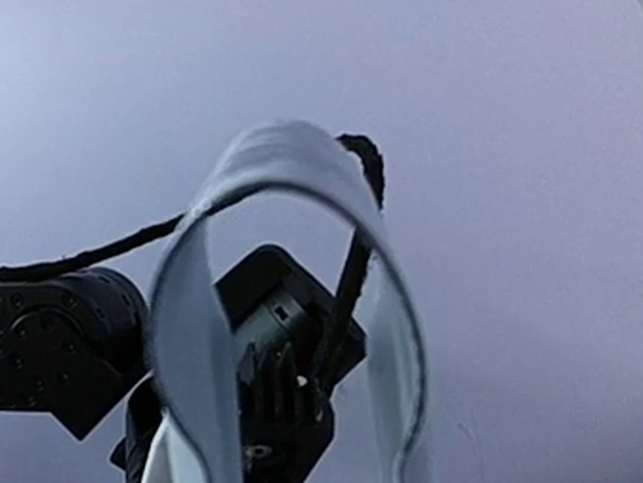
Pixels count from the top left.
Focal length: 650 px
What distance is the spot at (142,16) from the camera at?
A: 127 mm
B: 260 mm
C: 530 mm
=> C
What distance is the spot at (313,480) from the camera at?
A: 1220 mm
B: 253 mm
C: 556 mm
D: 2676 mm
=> C
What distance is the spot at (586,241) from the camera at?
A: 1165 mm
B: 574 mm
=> B
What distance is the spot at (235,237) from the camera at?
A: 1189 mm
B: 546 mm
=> B
